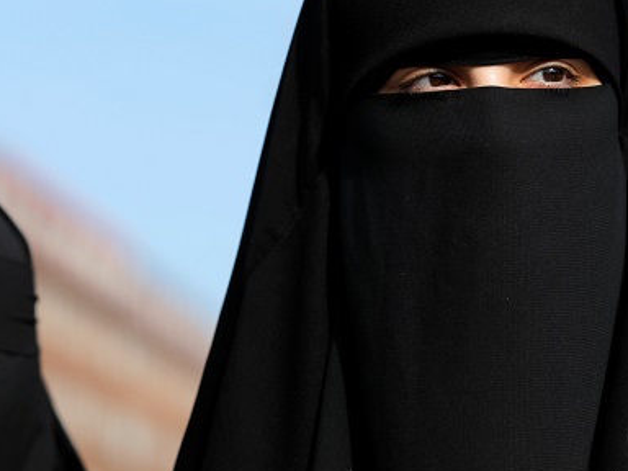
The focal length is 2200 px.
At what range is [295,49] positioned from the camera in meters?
2.87

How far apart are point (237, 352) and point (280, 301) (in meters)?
0.08

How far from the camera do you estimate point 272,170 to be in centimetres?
279

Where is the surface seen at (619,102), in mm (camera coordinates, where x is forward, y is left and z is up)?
(2707, -374, 163)

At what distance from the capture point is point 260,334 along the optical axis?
2696 mm

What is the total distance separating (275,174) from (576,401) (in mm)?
538

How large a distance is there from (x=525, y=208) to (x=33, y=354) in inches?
58.2

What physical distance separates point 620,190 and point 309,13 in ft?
1.61

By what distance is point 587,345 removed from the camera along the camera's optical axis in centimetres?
250

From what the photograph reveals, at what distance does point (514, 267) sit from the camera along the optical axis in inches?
100

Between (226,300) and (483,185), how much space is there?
1.31ft

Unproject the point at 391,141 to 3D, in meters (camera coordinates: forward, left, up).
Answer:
(2.66, -0.09, 0.11)

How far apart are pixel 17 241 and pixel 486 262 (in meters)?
1.57

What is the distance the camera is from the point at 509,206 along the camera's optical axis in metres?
2.59

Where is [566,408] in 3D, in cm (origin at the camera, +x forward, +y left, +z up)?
(246, -28, -19)

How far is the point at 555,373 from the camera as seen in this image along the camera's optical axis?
248 centimetres

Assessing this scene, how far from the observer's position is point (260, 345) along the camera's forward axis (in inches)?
106

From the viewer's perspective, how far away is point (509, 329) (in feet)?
8.21
